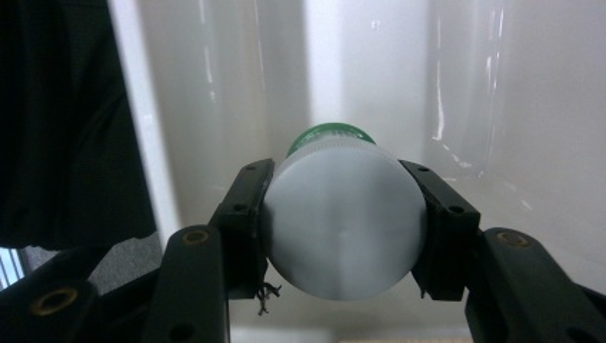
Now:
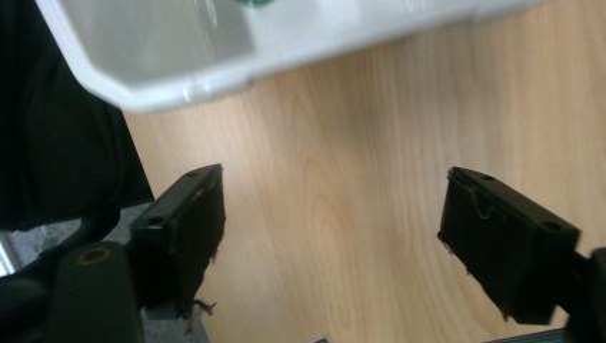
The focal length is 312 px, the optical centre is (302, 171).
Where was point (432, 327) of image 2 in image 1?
out of view
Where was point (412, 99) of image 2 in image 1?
hidden
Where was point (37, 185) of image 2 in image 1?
[70, 224]
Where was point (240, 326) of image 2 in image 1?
out of view
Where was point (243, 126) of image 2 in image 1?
hidden
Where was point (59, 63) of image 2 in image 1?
[113, 120]
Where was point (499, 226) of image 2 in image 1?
on the gripper
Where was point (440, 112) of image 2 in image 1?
hidden
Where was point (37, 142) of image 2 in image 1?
[79, 189]
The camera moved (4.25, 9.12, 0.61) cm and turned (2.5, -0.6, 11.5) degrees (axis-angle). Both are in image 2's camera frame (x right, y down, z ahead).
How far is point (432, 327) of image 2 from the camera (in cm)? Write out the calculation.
Match in image 1: out of view, so can't triangulate
Depth by eye ≈ 27.1 cm
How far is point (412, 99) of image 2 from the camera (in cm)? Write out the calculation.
Match in image 1: hidden, so can't triangulate
Depth by eye ≈ 22.2 cm
